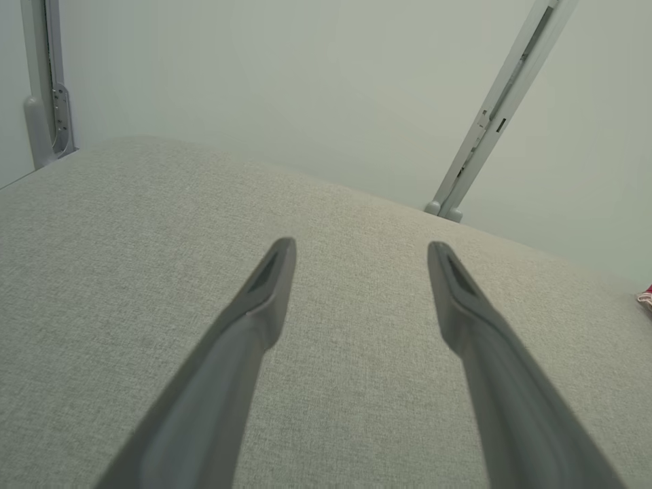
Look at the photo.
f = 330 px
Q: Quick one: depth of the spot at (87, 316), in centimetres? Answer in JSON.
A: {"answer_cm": 23.9}
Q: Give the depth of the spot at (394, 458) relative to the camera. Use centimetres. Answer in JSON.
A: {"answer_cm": 21.7}
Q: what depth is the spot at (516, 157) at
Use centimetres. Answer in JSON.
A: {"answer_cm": 79.2}
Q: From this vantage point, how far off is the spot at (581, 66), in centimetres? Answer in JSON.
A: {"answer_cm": 65.4}
